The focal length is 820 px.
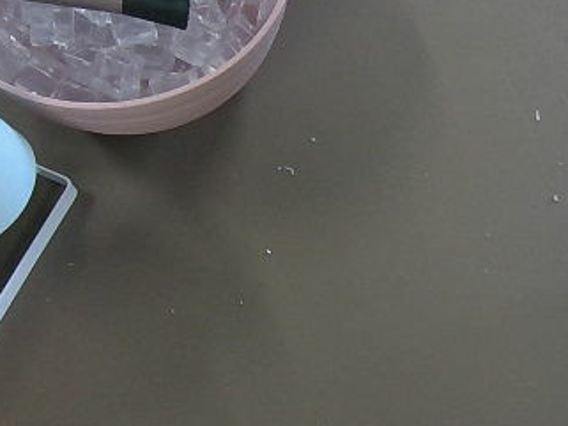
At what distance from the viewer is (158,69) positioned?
44.9 cm

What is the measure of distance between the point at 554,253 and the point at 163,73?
24.3cm

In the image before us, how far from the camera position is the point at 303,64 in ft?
1.726

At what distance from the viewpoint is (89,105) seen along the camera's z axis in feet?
1.332

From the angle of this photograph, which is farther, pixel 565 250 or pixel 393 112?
pixel 393 112

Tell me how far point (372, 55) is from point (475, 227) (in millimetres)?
131

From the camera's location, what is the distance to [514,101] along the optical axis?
506 millimetres

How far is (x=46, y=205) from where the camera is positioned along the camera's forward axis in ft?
1.629

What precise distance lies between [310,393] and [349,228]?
0.324 feet

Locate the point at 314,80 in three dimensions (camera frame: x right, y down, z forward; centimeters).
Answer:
(1.9, -8.3, 52.1)

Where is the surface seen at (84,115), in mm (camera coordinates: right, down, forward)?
(-96, -47, 418)

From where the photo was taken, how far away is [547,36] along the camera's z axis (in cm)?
51.9

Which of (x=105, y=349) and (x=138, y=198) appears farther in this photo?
(x=138, y=198)

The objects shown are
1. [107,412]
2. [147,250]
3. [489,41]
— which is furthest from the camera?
[489,41]

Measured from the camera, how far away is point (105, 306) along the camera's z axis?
478 mm

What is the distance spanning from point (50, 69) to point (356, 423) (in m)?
0.246

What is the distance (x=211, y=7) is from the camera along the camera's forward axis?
45.9cm

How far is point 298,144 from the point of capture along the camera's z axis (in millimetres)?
507

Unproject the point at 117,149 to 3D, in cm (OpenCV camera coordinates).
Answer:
(-9.9, -3.8, 51.4)

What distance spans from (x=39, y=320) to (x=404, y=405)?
0.683 feet

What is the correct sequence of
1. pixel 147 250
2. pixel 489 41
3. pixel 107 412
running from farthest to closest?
1. pixel 489 41
2. pixel 147 250
3. pixel 107 412

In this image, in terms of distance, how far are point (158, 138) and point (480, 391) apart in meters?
0.244
